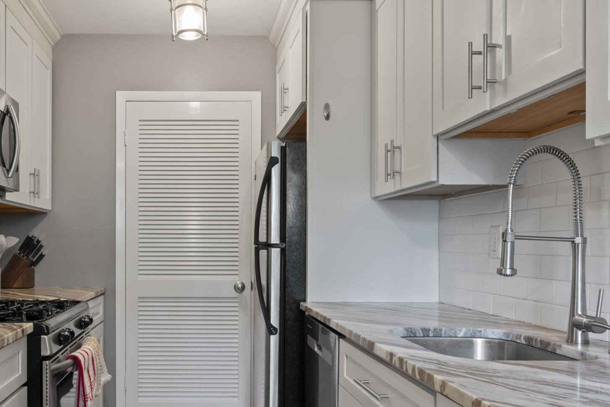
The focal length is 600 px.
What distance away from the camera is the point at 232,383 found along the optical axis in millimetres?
3684

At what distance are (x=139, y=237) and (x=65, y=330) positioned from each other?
1540 millimetres

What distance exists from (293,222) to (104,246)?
1.40m

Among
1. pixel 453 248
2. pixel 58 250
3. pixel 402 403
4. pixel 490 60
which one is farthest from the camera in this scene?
pixel 58 250

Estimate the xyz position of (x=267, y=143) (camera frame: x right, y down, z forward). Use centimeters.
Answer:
(-22, -32, 334)

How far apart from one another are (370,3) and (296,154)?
77cm

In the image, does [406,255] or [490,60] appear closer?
[490,60]

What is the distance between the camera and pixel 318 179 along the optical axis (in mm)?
2842

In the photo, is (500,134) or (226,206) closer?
(500,134)

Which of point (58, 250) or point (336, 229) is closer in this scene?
point (336, 229)

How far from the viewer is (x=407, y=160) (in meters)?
2.48

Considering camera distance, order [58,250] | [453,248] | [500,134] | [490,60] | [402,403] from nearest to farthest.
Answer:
1. [402,403]
2. [490,60]
3. [500,134]
4. [453,248]
5. [58,250]

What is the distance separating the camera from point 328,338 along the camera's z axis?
91.8 inches

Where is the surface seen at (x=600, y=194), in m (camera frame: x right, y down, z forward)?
(0.79, -0.02, 1.85)

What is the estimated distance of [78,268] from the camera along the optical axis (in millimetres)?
3570

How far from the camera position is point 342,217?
2.86m

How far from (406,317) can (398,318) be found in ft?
0.17

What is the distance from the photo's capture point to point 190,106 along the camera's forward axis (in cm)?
377

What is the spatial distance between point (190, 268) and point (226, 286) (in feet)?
0.83

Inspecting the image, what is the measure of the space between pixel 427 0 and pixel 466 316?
3.80 ft

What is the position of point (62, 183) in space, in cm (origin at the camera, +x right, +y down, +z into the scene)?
(-153, -13, 362)

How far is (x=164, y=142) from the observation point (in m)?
3.73

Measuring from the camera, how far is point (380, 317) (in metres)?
2.30
